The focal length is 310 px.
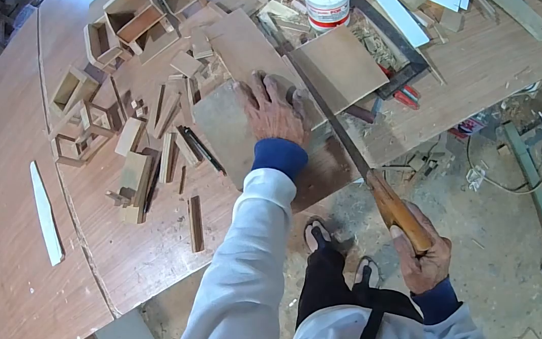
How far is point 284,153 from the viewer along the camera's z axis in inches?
18.38

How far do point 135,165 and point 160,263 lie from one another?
203 mm

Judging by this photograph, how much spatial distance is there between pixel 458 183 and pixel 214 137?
1102mm

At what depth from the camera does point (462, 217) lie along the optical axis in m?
1.163

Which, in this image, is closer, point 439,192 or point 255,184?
point 255,184

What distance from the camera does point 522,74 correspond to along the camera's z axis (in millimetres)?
473

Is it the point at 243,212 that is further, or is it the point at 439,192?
the point at 439,192

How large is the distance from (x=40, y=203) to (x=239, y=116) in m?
0.633

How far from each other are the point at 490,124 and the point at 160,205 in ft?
4.459

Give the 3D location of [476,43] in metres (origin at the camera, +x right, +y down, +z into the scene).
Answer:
(0.402, -0.282, 0.506)

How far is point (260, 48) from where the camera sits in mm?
549

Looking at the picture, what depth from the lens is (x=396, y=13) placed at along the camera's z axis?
1.659 ft

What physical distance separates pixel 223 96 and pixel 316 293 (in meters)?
0.516

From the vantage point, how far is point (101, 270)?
0.630 metres

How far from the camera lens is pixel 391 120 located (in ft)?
1.715

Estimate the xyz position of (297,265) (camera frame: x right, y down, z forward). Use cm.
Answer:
(10.6, 39.7, 125.1)

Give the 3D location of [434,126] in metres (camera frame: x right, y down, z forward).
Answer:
(0.288, -0.087, 0.505)

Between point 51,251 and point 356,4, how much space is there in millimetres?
911

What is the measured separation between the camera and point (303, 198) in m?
0.548

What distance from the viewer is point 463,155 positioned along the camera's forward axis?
1.176 meters
